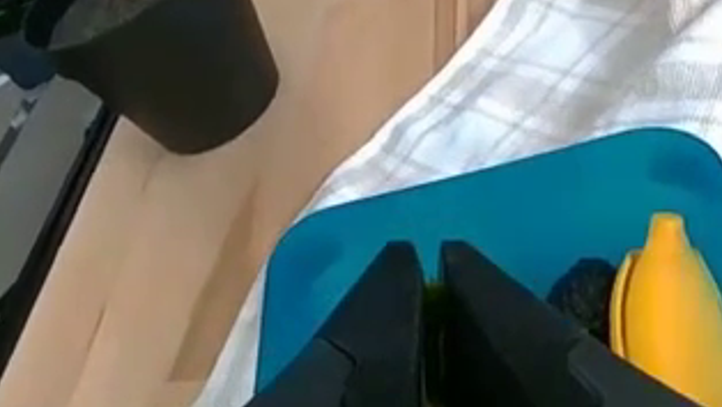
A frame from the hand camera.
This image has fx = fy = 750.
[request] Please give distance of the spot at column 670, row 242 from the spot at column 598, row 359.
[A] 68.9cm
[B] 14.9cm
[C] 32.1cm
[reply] [B] 14.9cm
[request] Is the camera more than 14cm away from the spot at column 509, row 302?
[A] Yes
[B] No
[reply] [B] No
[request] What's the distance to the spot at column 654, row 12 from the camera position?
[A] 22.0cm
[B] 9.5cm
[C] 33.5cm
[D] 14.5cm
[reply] [C] 33.5cm
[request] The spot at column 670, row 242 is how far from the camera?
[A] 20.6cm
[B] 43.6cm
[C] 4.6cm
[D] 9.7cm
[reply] [A] 20.6cm
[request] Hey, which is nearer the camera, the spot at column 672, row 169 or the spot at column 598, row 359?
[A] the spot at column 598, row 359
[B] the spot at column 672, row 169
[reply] [A] the spot at column 598, row 359
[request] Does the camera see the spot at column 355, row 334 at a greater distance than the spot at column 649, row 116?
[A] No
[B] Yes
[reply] [A] No
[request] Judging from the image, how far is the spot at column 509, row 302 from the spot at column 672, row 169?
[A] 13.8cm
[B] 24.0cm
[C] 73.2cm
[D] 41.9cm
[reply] [A] 13.8cm
